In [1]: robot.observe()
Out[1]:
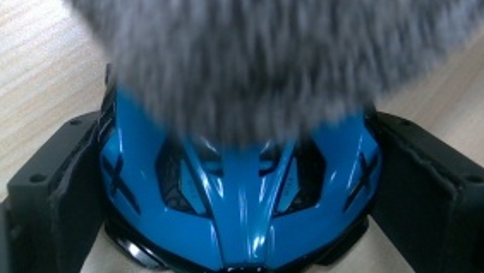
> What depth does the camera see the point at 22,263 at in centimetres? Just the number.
5.9
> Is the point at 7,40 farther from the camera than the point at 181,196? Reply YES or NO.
YES
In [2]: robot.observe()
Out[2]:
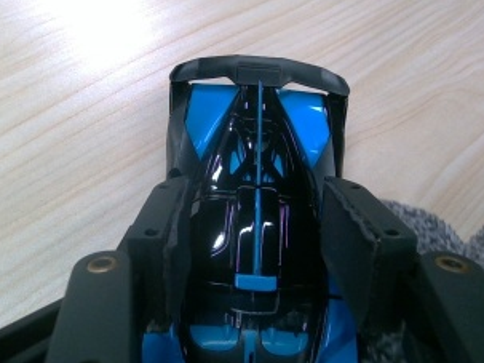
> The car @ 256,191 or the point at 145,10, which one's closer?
car @ 256,191
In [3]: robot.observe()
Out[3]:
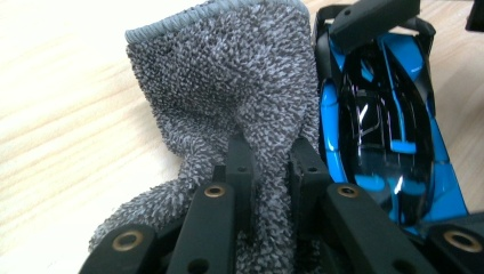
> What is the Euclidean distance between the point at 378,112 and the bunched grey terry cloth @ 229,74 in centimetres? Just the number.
7.4
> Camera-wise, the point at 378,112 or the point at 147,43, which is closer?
point at 147,43
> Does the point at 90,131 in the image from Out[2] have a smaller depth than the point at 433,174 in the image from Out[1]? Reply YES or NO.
NO
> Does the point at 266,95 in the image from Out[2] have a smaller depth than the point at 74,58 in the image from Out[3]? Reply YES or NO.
YES
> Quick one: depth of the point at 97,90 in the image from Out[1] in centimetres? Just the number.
11.6
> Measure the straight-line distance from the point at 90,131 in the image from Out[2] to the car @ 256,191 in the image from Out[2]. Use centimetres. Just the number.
9.8
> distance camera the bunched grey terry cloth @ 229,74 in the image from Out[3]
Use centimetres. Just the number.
7.8
